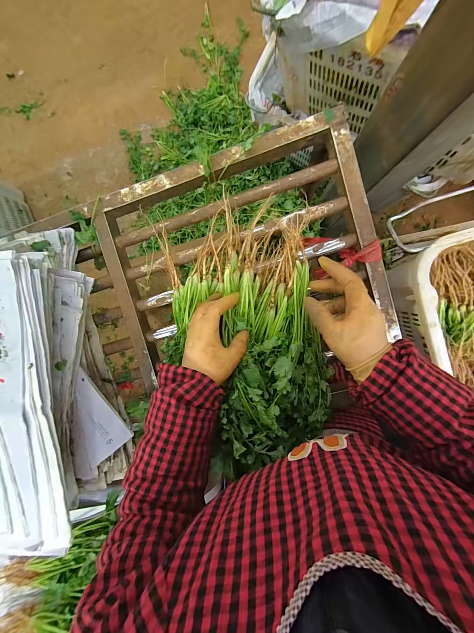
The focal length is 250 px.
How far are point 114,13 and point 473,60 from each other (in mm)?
1762

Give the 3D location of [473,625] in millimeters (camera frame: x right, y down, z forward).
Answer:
(115, 150, 122)

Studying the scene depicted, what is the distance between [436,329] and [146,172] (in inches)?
52.62

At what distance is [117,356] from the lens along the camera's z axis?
0.464 metres

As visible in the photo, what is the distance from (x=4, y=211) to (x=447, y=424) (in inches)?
64.04

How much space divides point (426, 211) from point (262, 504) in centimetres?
143.8

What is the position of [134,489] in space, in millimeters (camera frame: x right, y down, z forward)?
(-122, 205, 299)

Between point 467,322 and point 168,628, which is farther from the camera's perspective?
point 467,322

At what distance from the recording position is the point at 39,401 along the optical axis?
0.326 m

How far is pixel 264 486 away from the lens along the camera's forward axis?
0.252m

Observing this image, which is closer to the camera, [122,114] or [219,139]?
[219,139]

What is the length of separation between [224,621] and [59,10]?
2.235 meters

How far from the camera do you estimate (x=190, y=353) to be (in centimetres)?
35.0

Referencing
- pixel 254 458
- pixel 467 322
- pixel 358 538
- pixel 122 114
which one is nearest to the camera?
pixel 358 538

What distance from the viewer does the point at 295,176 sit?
40.2 cm

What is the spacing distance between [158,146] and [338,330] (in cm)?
134.9

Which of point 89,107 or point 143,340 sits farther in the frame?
point 89,107

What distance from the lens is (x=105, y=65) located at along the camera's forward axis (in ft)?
4.012

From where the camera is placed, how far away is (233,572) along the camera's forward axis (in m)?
0.184

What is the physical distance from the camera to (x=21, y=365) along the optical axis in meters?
0.322

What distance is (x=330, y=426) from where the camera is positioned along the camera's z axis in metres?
0.409

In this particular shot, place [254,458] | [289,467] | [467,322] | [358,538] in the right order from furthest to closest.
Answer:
[467,322] → [254,458] → [289,467] → [358,538]

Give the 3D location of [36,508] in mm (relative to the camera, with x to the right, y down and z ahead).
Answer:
(-273, 262, 343)
